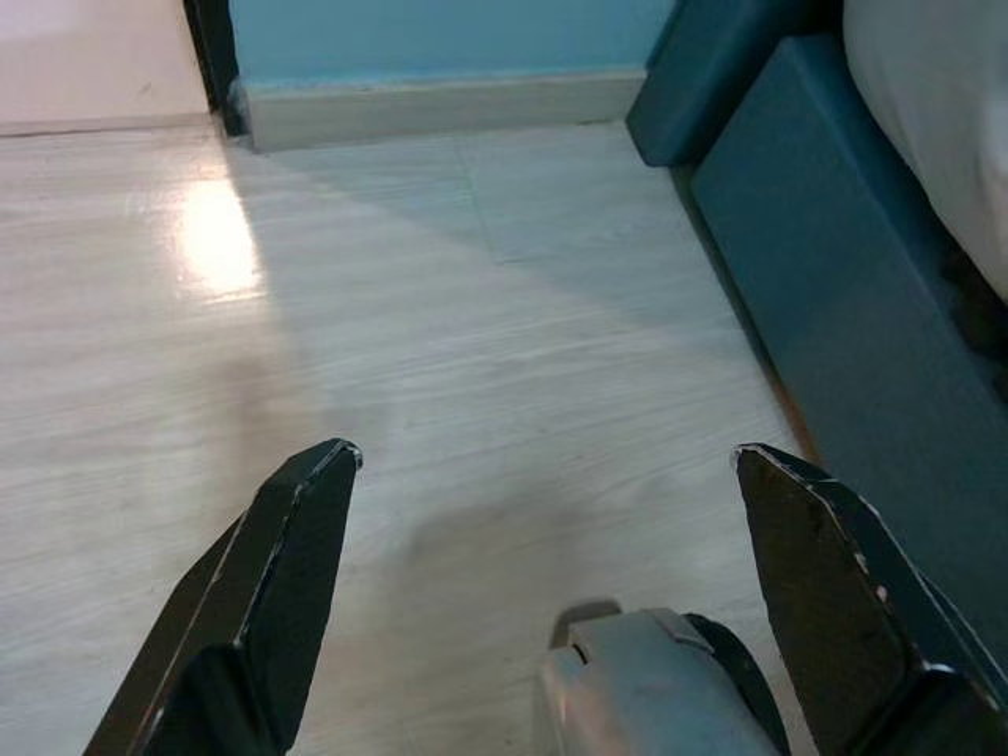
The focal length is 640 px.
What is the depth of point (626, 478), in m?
0.62
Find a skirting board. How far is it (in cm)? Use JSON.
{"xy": [303, 117], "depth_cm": 66.0}
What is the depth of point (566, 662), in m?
0.27
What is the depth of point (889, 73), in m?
0.50
